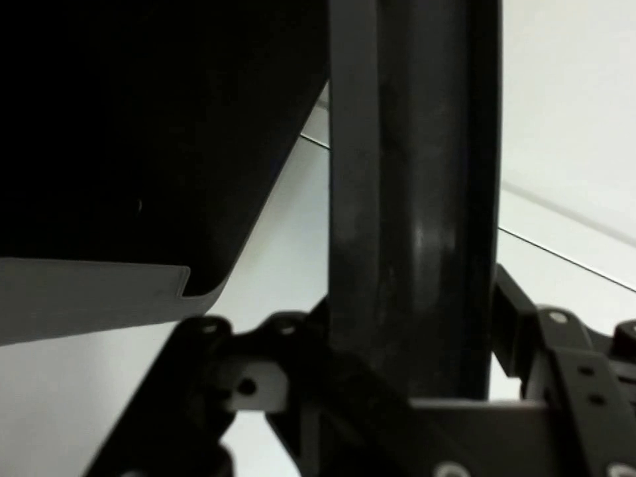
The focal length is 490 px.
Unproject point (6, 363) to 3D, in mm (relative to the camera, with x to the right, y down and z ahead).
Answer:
(-515, 207, 814)

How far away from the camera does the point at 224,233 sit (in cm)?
60.0

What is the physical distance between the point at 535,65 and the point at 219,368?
704 millimetres

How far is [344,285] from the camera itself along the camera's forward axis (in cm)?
12.2

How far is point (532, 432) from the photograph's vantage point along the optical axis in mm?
88

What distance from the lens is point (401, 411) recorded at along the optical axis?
85mm

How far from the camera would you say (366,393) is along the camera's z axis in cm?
9.1

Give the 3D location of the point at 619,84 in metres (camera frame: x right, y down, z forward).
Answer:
(0.400, -0.205, 0.642)

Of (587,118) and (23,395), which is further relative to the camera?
(23,395)

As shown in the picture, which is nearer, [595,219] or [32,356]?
[595,219]

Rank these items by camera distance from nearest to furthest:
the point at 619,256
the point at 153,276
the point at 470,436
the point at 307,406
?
the point at 470,436
the point at 307,406
the point at 153,276
the point at 619,256

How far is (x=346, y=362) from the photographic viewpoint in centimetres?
10.1

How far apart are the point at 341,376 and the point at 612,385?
51mm

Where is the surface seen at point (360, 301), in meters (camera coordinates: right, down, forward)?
(0.011, 0.016, 0.122)

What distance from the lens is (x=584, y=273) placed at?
63.0 cm

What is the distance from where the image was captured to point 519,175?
668mm

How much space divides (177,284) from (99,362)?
0.32m

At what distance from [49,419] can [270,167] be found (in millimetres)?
558

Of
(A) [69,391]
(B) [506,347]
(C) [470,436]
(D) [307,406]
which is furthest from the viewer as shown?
(A) [69,391]

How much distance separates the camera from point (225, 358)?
0.11 meters

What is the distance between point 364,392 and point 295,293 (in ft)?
2.05

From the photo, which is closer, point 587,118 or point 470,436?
point 470,436
